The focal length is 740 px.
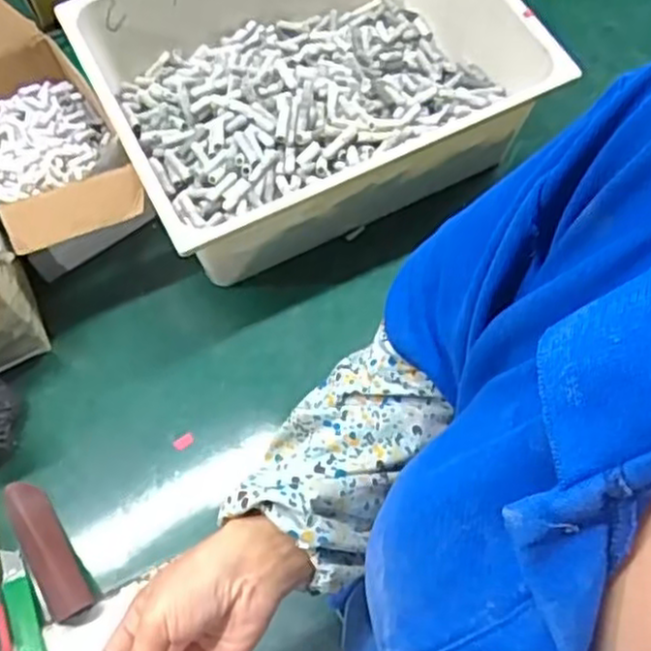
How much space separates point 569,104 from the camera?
2.456 feet

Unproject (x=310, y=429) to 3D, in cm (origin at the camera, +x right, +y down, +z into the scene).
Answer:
(-0.9, 6.2, 42.0)

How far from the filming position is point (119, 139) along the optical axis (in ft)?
1.989

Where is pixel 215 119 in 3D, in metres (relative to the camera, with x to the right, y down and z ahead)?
(-0.097, -0.173, 0.654)

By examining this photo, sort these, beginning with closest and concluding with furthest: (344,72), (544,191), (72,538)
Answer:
(544,191)
(72,538)
(344,72)

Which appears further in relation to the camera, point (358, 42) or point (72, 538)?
point (358, 42)

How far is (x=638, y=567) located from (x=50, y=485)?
500 mm

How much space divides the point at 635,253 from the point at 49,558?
0.483 m

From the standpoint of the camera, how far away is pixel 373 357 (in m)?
0.422

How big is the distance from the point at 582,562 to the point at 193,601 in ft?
0.744

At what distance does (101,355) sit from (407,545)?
0.439 m

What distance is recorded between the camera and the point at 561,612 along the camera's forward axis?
0.693 feet

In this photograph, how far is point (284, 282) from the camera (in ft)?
2.228

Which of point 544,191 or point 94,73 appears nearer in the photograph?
point 544,191

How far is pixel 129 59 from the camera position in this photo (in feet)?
2.406

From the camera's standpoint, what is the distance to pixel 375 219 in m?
0.705

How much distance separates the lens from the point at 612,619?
224 millimetres

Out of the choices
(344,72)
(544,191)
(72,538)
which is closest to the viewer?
(544,191)

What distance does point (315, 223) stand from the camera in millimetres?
638

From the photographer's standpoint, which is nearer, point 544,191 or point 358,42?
point 544,191

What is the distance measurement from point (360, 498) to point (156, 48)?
20.87 inches

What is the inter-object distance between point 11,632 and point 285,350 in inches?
12.53

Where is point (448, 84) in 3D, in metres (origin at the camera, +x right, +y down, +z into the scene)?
(0.112, -0.218, 0.717)
